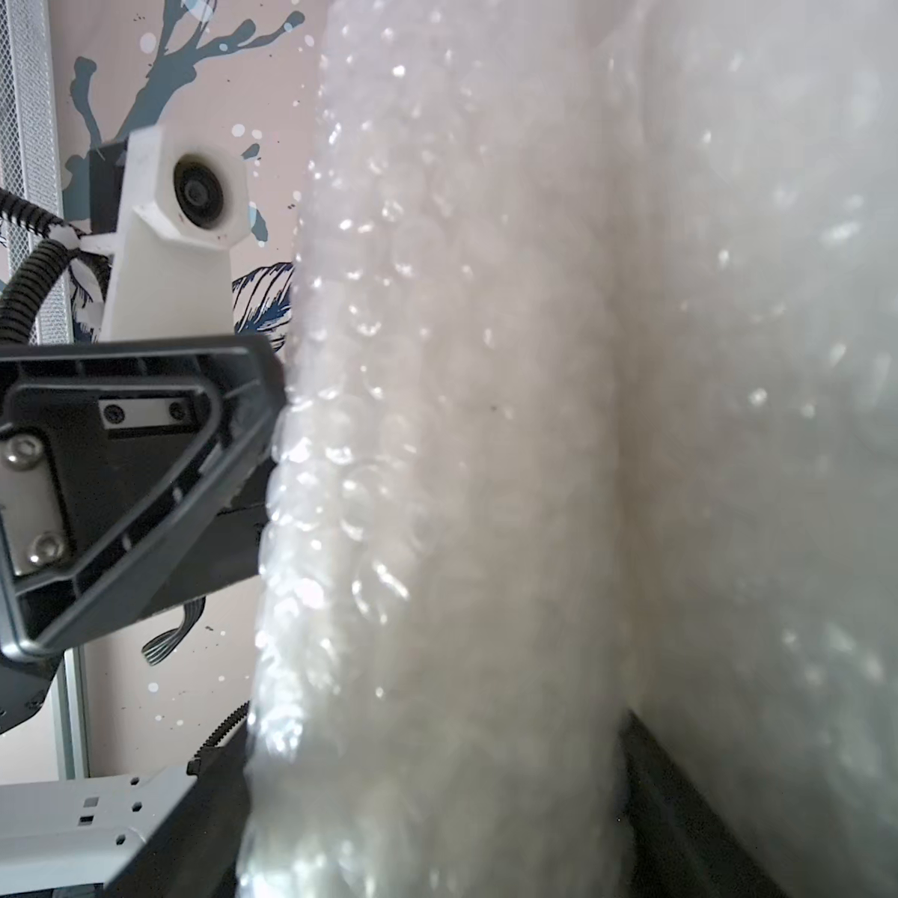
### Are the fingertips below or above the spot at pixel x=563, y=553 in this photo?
Below

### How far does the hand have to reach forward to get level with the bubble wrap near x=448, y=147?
Around 19 millimeters

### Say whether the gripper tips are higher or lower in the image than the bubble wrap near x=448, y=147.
Lower

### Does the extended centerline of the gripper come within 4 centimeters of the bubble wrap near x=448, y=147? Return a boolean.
False

